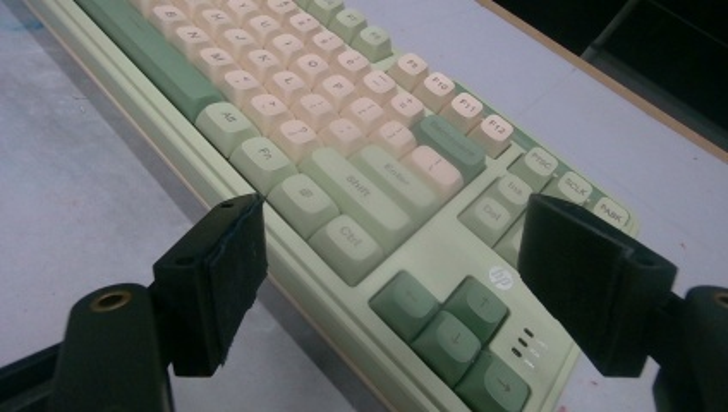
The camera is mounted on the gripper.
<question>Depth check: which is nearer the camera, the surface at [121, 74] or the arrow keys at [447, 323]?
A. the surface at [121, 74]
B. the arrow keys at [447, 323]</question>
<answer>B</answer>
<question>is the surface at [459, 363] closer than 6 centimetres to the camera
A. No
B. Yes</question>
<answer>A</answer>
<question>The surface at [36, 52] to the keyboard at [301, 103], how far?
A. 26.2 centimetres
B. 100.5 centimetres
C. 51.4 centimetres
D. 13.4 centimetres</question>
<answer>D</answer>
<question>Quick one: the surface at [131, 117] or the surface at [644, 325], which is farther out from the camera?
A. the surface at [131, 117]
B. the surface at [644, 325]</question>
<answer>A</answer>
<question>Of the two, the surface at [143, 217] and the keyboard at [301, 103], which is closest to the camera?
A. the keyboard at [301, 103]
B. the surface at [143, 217]</question>
<answer>B</answer>
<question>What is the depth value of the surface at [36, 52]?
A. 18.0 centimetres
B. 9.1 centimetres
C. 35.4 centimetres
D. 69.8 centimetres</question>
<answer>A</answer>
